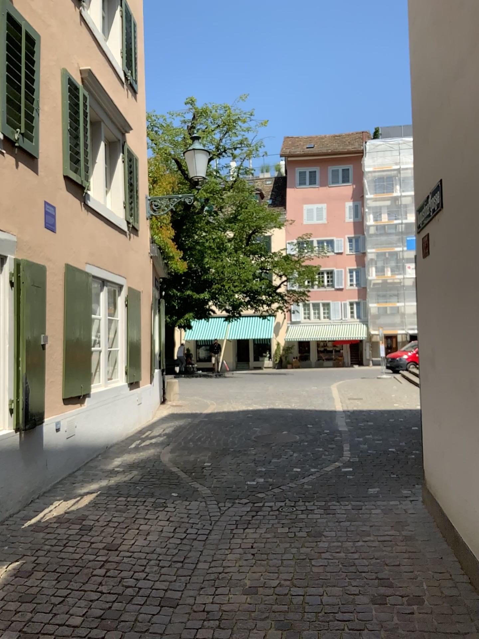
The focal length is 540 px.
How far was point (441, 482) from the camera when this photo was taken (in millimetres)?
3801

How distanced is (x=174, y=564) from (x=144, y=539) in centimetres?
49

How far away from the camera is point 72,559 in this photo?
371cm

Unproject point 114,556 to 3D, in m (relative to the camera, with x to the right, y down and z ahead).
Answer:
(-0.88, 1.68, 3.76)

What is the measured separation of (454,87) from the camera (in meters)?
3.29

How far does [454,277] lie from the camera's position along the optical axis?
369 cm

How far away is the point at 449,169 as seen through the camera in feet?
11.4

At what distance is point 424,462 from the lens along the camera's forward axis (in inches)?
163

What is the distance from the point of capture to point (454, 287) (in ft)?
12.1

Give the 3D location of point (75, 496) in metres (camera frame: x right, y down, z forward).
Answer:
(-1.53, 1.65, 4.93)

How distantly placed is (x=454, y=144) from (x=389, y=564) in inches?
107

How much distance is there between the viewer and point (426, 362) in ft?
13.2

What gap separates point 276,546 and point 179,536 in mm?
769

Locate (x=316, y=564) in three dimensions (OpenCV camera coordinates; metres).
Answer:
(0.51, 1.63, 3.54)

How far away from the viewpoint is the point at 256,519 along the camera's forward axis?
14.4ft
